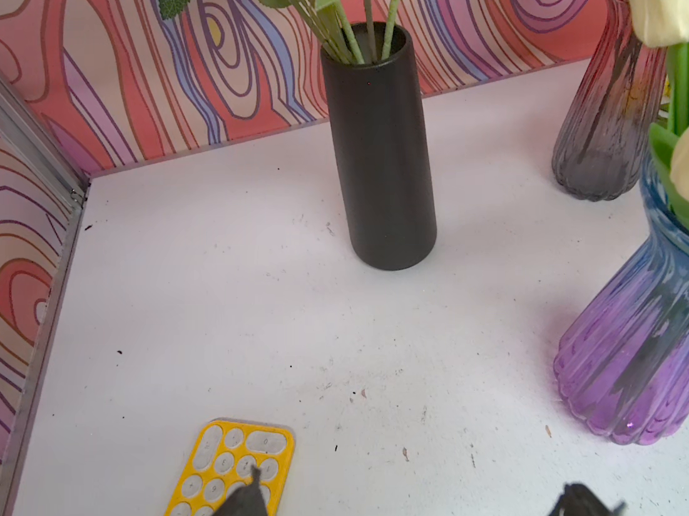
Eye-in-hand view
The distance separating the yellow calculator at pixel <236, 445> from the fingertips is 31.4 centimetres.
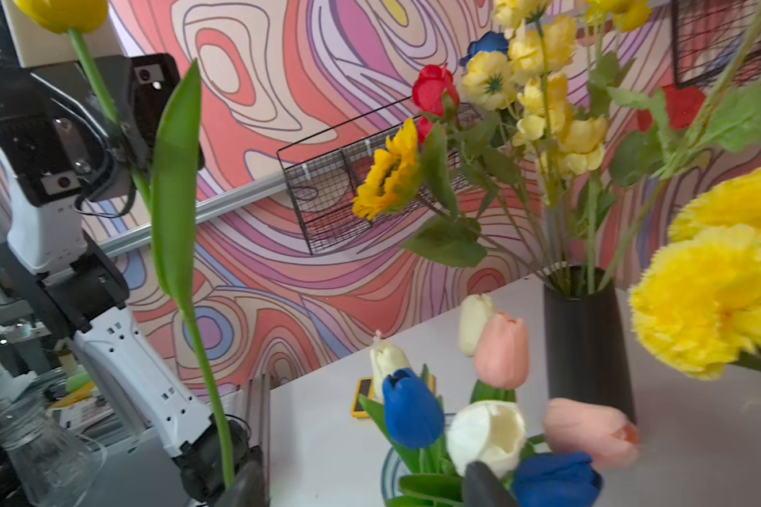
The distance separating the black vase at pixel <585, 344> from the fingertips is 43.1 centimetres.
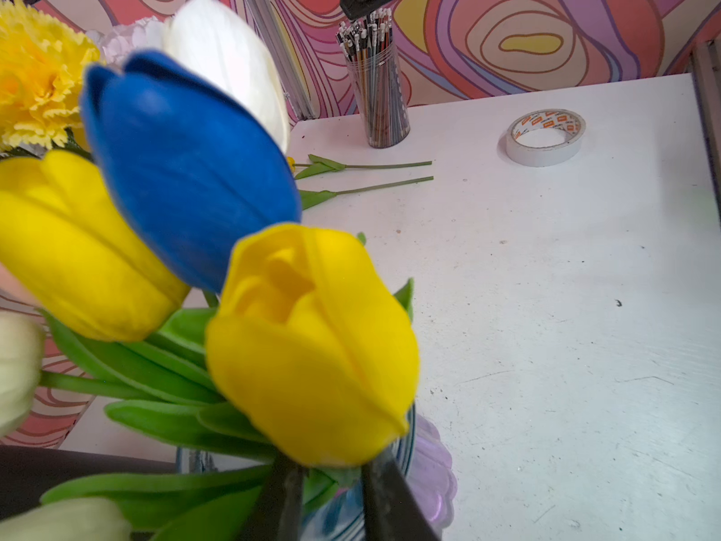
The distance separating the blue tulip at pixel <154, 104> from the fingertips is 9.3 centimetres.
